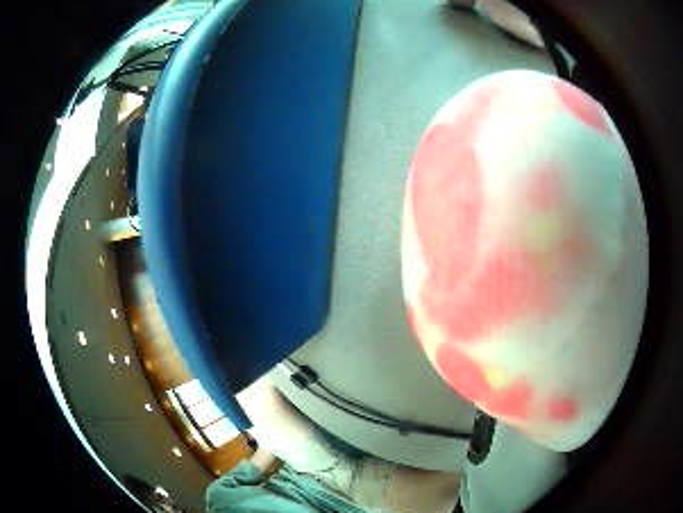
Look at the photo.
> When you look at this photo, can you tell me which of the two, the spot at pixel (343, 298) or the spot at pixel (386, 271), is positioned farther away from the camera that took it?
The spot at pixel (343, 298)
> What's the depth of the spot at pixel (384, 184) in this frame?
Approximately 10.7 cm
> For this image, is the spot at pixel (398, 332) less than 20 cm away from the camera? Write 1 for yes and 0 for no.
1
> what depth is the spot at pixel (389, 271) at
Approximately 12.2 cm
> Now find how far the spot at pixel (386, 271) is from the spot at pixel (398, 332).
Approximately 4.9 cm
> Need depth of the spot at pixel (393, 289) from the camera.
Approximately 12.3 cm
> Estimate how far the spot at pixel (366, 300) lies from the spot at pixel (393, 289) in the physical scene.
Approximately 2.4 cm
